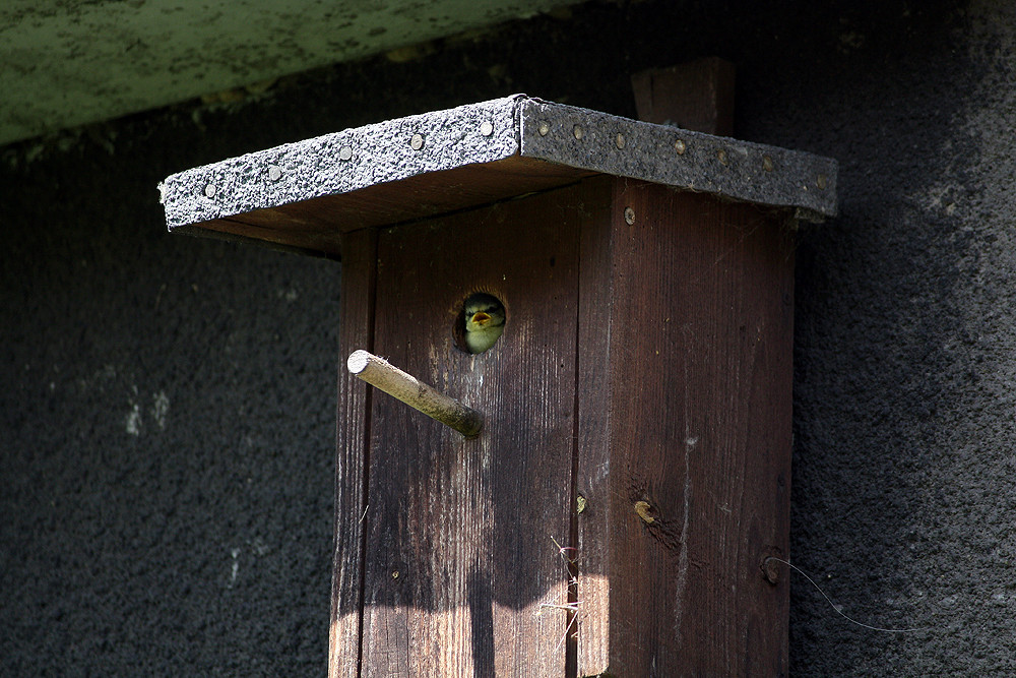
Prompt: What's the z-distance of the bird in entrance hole at (483,321) from the camera?
Response: 101.7cm

Prompt: What's the z-distance of the wooden perch dowel at (415,392) from the camera?
Response: 95.5cm

Prompt: What's the z-distance of the thin wire strand at (833,605) from the camera?
Response: 104.4cm

Prompt: What's the z-distance of pixel (827,366) from the camera?
Response: 106.8cm

Prompt: What's the z-distance of pixel (208,109) from the camera?
Response: 136.7cm

Prompt: What's the z-distance of pixel (930,158) from the camera?
Response: 105.5cm

